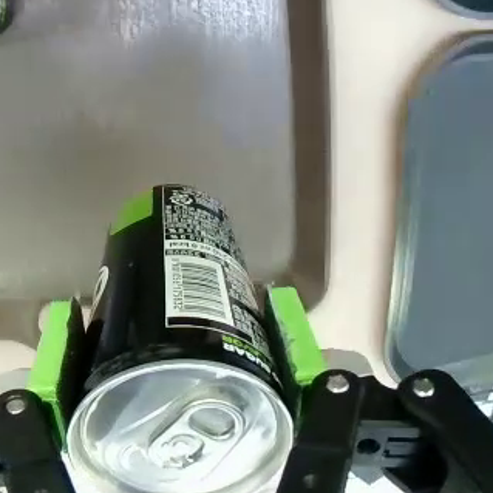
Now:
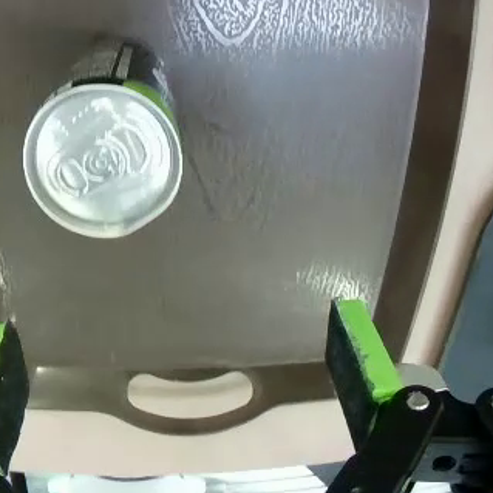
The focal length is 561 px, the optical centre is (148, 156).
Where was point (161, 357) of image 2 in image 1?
[70, 285]
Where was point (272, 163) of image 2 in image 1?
[134, 58]
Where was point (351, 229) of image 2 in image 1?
[240, 125]
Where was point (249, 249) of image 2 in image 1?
[131, 155]
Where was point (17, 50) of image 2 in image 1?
out of view
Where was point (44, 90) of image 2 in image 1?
out of view
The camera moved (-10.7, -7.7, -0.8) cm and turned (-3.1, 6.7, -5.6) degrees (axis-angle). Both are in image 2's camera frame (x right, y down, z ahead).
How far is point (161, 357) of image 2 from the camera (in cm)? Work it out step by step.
Match in image 1: (70, 285)
Lens distortion: too large to triangulate
Depth by eye: about 35.8 cm
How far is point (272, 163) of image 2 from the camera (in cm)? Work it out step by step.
Match in image 1: (134, 58)
Lens distortion: small
Corrected for the turn = (134, 58) rotated by (3.1, -6.7, 5.6) degrees = (79, 21)
Disparity in x = 79 - 272 = -193 px
Pixels from centre = 79 - 148 = -69 px
Depth = (focal length * move right - pixels from centre * move ahead) / disparity = (561 * (-10.7) - (-69) * (-0.8)) / (-193) = (-6002.7 - 55.2) / (-193) = -6057.9 / (-193) = 31.4 cm
